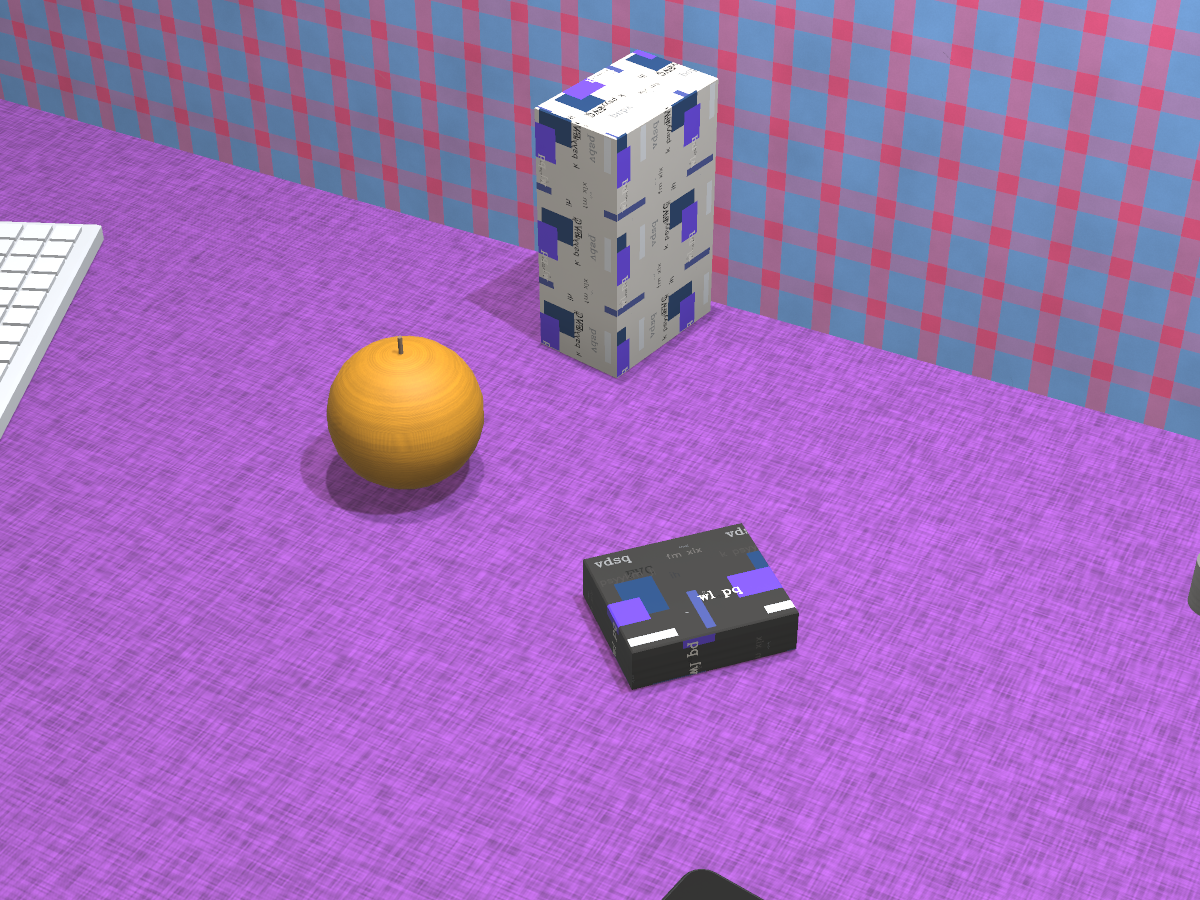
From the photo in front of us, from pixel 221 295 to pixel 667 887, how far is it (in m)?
0.539

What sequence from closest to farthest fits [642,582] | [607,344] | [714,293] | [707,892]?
[707,892] < [642,582] < [607,344] < [714,293]

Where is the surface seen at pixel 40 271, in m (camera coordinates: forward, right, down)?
(1.229, -0.344, -0.110)

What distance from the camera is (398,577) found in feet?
3.366

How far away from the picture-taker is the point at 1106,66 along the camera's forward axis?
3.945ft

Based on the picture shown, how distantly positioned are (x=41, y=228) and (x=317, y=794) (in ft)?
1.705

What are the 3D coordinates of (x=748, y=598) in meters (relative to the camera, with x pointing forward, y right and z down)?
(0.973, 0.072, 0.072)

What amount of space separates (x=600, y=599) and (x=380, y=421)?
0.153m

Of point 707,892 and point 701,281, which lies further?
point 701,281

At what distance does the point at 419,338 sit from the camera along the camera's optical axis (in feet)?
3.507

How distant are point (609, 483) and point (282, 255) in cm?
31.4

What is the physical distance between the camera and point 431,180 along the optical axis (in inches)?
59.70

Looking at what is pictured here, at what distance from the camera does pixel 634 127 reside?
3.538 feet

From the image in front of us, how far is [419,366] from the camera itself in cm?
104.3

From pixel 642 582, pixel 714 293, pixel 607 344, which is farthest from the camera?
pixel 714 293

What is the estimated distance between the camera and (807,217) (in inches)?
53.86

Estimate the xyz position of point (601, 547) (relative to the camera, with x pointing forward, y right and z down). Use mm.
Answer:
(1044, 1, 51)

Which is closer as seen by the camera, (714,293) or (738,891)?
(738,891)

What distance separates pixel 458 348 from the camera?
1.190 m

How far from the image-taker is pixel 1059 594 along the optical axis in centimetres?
101.3

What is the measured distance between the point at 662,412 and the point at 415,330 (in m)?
0.169

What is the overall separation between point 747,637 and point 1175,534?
25.1 centimetres

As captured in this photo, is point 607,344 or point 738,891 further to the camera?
point 607,344
